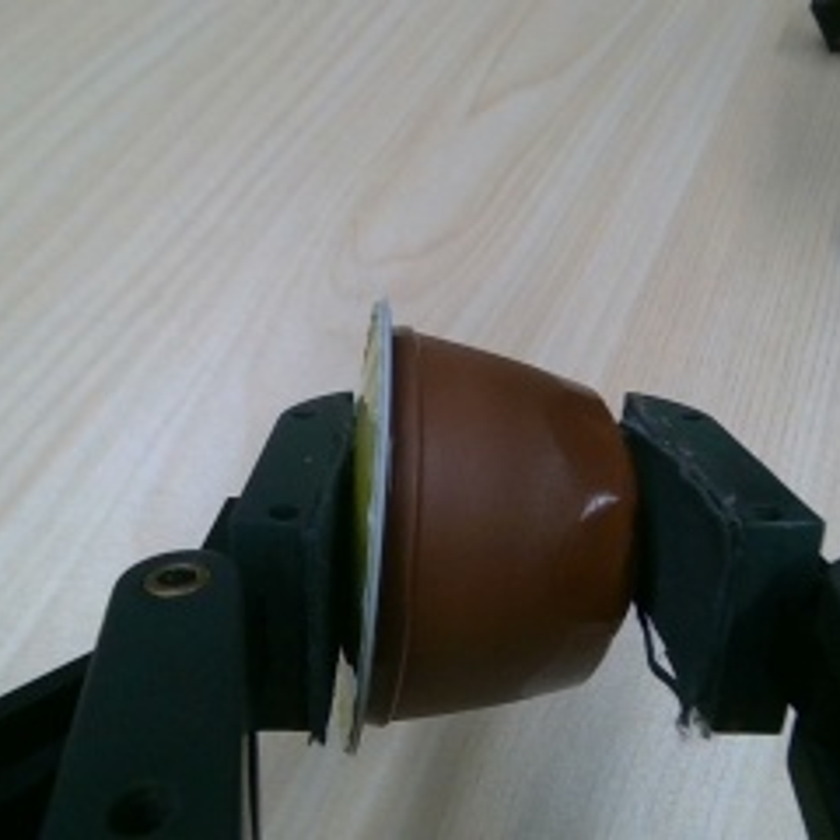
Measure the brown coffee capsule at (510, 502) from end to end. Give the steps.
Actual size ≈ 4.1 cm
Opposite edges: (496, 700), (521, 364)
Apparent size = sqrt((521 - 496)^2 + (700 - 364)^2) = 337 px
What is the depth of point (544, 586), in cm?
8.4
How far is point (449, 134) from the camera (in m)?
0.235
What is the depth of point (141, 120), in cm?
23.4
